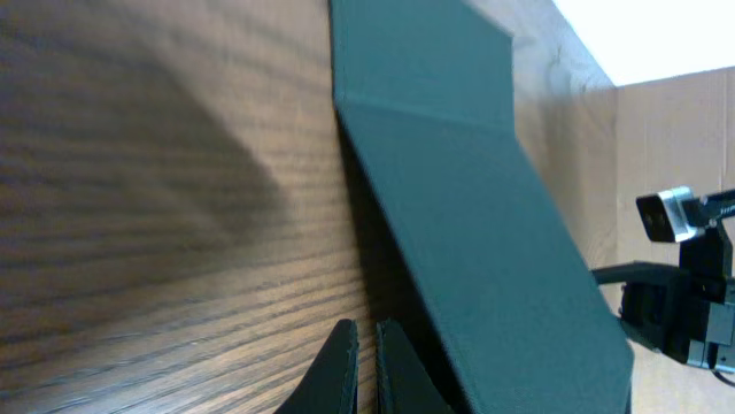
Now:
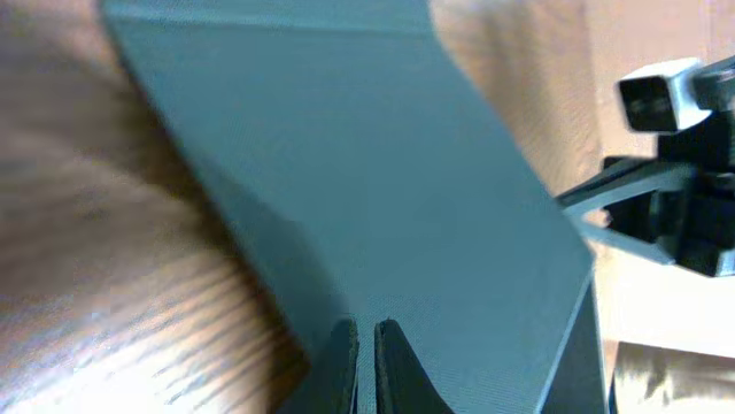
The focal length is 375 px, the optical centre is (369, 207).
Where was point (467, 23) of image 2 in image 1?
[536, 115]
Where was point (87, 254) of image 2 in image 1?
[296, 229]
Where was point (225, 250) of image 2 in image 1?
[369, 253]
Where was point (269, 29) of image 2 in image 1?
[422, 90]
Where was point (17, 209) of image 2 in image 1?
[270, 184]
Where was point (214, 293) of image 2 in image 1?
[356, 287]
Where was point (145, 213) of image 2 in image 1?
[331, 208]
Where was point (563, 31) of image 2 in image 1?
[599, 137]
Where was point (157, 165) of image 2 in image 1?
[346, 174]
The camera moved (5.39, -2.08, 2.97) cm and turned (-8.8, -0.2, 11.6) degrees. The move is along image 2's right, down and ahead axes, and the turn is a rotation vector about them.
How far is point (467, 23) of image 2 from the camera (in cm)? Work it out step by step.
In image 1: (536, 115)
Lens distortion: small
Without the rotation = (536, 115) rotated by (8.8, 0.2, -11.6) degrees = (518, 17)
Shift in x = 518 - 467 = 51 px
Pixels from centre = 518 - 369 = 149 px
Depth = (focal length * move right - pixels from centre * move ahead) / shift = (375 * 5.39 - 149 * 2.97) / 51 = (2021.25 - 442.53) / 51 = 1578.72 / 51 = 31.0 cm
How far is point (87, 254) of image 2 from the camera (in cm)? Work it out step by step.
In image 1: (296, 229)
Lens distortion: small
Without the rotation = (296, 229) rotated by (8.8, 0.2, -11.6) degrees = (297, 186)
Shift in x = 297 - 87 = 210 px
Pixels from centre = 297 - 369 = -72 px
Depth = (focal length * move right - pixels from centre * move ahead) / shift = (375 * 5.39 - (-72) * 2.97) / 210 = (2021.25 - (-213.84)) / 210 = 2235.09 / 210 = 10.6 cm
